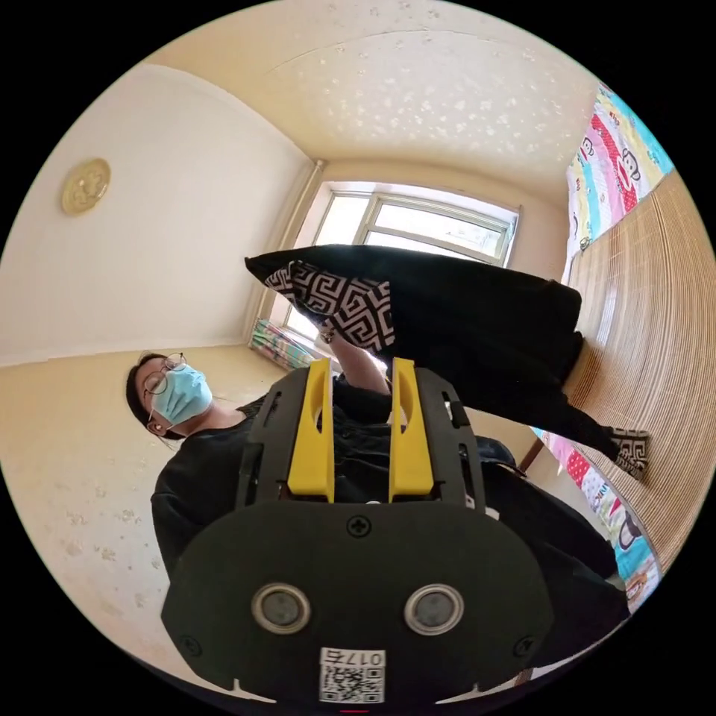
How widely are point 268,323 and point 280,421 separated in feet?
7.851

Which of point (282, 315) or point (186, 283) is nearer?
point (186, 283)

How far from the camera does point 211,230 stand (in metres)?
1.427

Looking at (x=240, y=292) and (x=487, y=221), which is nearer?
(x=487, y=221)

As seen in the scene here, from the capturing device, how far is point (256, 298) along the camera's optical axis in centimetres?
221.7

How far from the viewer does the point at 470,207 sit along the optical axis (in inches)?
55.51

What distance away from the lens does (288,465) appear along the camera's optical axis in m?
0.065

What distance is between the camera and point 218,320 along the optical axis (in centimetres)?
196.1

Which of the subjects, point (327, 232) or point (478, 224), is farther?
point (327, 232)

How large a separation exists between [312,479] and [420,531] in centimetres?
3.7

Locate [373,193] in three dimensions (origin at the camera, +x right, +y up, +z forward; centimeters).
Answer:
(18.8, 187.4, 181.4)

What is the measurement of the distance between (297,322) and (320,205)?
1.457m

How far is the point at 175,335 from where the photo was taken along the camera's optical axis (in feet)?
5.174

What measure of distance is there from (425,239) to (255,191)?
181.5cm

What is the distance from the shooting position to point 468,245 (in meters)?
1.584

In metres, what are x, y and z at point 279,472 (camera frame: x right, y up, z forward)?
(-0.026, -0.036, 0.063)

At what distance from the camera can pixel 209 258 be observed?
1.561m

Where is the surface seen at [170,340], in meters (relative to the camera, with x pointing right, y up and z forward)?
(-1.809, 0.245, 1.542)

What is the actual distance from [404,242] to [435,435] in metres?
2.188

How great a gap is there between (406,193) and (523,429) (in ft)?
8.153

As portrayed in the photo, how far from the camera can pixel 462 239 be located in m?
1.598
